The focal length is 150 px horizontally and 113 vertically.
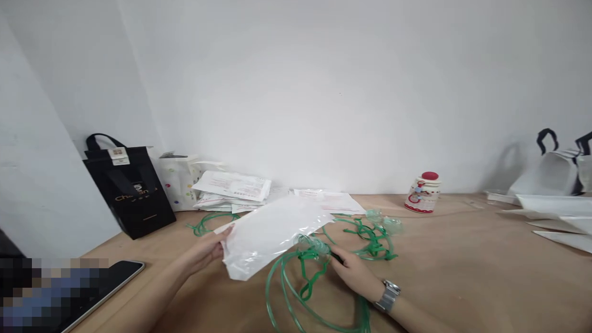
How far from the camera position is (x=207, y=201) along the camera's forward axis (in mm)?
472

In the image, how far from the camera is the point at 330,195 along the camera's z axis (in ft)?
2.176

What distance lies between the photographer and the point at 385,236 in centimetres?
44.7

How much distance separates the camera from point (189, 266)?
24.6 cm

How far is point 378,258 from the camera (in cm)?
38.3

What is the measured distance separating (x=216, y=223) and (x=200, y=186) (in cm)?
17.0

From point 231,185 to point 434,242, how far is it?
0.596 meters

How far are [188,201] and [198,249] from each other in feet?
1.043

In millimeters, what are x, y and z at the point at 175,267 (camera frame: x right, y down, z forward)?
(-206, 228, 236)

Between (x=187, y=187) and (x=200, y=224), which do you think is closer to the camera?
(x=200, y=224)

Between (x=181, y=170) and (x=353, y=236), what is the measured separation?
23.61 inches

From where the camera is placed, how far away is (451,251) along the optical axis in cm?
39.6

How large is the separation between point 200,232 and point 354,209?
520 millimetres

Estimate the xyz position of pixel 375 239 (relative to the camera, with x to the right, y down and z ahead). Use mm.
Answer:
(203, 252, 421)

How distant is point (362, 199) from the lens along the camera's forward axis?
660mm

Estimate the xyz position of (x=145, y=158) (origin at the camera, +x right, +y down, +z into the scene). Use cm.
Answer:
(-41.0, -2.7, 36.1)

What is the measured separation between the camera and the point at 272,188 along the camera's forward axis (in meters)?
0.630

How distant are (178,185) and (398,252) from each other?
2.242 ft

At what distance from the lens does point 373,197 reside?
69.0 centimetres
